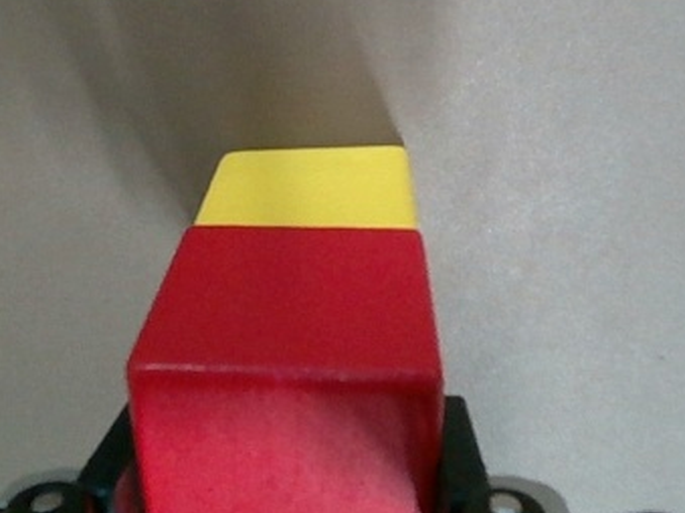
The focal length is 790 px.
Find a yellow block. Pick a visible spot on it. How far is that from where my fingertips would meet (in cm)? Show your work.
Where the fingertips would meet: at (296, 472), depth ≈ 16.4 cm
Yellow block: at (306, 190), depth ≈ 17.6 cm
Ahead = object depth - fingertip depth = 17.6 - 16.4 = 1.2 cm
Right of the fingertips ≈ 0.2 cm
Down from the fingertips ≈ -5.9 cm
Straight-line distance = √(ahead² + right² + down²) = √(1.2² + 0.2² + (-5.9)²) = 6.0 cm
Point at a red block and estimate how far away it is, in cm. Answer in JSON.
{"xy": [281, 443], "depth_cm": 12.3}
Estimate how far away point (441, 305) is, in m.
0.221
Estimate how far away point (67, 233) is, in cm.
21.4
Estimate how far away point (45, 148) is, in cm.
20.5
